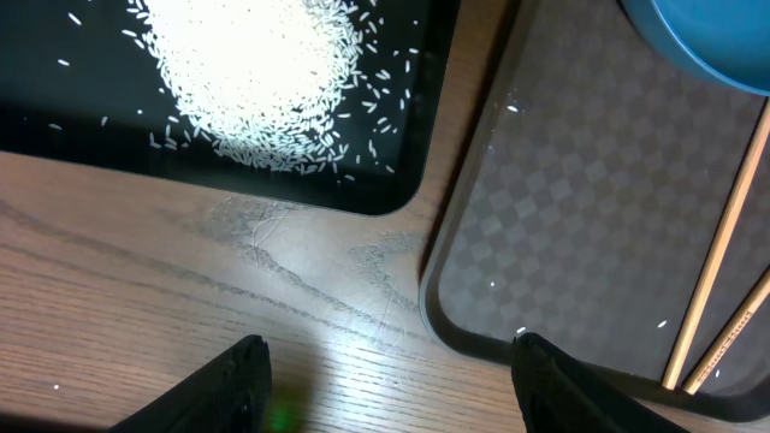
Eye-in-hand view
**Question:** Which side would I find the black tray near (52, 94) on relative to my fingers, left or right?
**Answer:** left

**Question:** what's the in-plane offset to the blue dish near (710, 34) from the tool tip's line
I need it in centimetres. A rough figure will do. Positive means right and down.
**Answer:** 20, -7

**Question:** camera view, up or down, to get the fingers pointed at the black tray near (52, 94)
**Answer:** up

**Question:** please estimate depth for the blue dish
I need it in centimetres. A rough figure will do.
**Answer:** 23

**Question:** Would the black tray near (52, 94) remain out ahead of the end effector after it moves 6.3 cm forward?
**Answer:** Yes.

